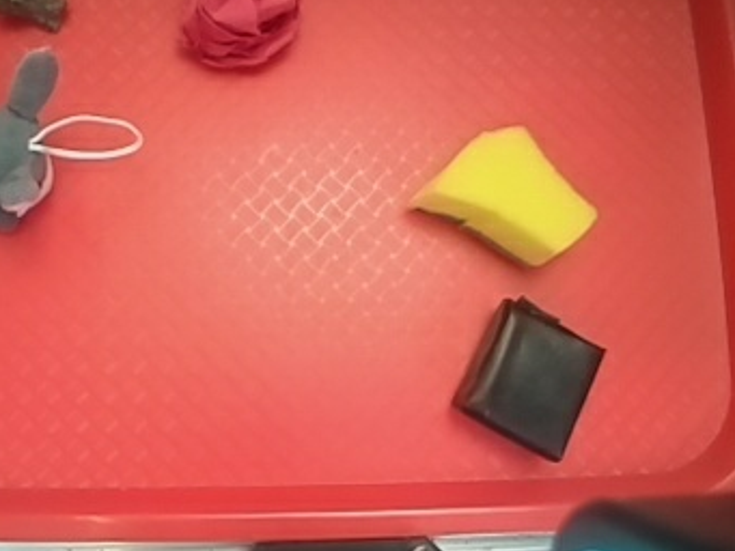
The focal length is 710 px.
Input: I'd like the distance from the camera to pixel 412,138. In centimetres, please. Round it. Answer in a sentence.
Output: Pixel 412,138 appears at a camera distance of 33 centimeters.
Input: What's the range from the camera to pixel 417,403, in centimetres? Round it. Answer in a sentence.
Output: In this image, the depth of pixel 417,403 is roughly 32 centimeters.
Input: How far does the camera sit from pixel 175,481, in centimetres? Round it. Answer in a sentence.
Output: The estimated depth of pixel 175,481 from the camera is 30 centimeters.
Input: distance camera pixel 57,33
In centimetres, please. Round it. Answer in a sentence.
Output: Seen from the camera, pixel 57,33 lies at a depth of 32 centimeters.
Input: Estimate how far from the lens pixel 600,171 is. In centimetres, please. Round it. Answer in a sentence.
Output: The picture puts pixel 600,171 at a depth of 34 centimeters.
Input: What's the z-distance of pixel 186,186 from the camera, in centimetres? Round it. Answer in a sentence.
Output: Relative to the camera, pixel 186,186 sits at a depth of 32 centimeters.
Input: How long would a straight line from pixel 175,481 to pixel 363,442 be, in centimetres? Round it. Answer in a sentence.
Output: The straight-line distance between pixel 175,481 and pixel 363,442 is 8 centimeters.
